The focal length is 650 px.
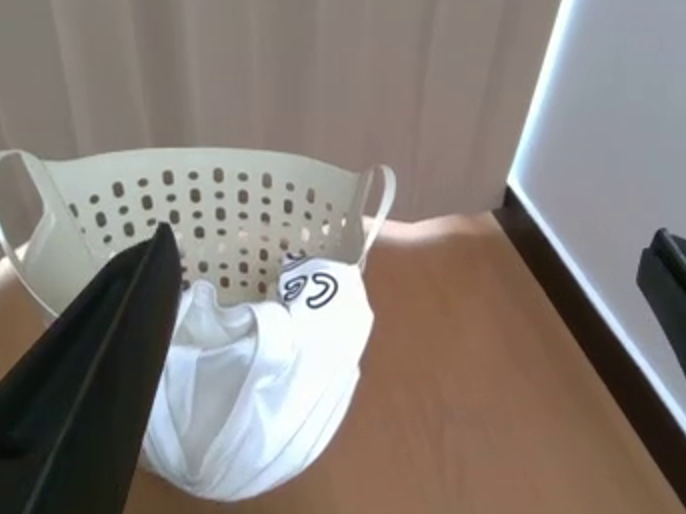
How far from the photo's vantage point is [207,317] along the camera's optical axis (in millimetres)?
674

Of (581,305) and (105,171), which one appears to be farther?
(581,305)

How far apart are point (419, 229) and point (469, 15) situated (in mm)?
444

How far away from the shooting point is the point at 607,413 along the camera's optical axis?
1003 millimetres

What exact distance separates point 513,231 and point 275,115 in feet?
1.782

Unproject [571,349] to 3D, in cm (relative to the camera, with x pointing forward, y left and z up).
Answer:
(110.9, -39.8, -16.0)

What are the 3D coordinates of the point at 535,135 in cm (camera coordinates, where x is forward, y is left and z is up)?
(122.0, -36.3, 22.9)

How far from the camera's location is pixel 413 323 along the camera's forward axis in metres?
1.131

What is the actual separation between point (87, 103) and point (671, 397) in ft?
3.163

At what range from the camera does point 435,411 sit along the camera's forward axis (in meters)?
0.989

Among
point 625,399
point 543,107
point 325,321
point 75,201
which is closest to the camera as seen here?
point 325,321

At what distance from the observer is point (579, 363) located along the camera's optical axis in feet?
3.558

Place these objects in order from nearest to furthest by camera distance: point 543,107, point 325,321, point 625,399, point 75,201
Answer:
point 325,321, point 75,201, point 625,399, point 543,107

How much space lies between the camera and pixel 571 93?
1090 millimetres

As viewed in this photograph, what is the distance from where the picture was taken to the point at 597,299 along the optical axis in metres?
1.075

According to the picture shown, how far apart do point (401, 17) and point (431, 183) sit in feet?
1.146

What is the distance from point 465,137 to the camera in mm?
1213

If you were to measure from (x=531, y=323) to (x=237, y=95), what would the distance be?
0.635 meters

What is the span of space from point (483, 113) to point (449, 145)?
0.084 meters

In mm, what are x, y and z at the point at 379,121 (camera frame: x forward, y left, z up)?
(1146, -66, 236)

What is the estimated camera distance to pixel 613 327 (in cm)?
103.2

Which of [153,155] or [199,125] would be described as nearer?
[153,155]
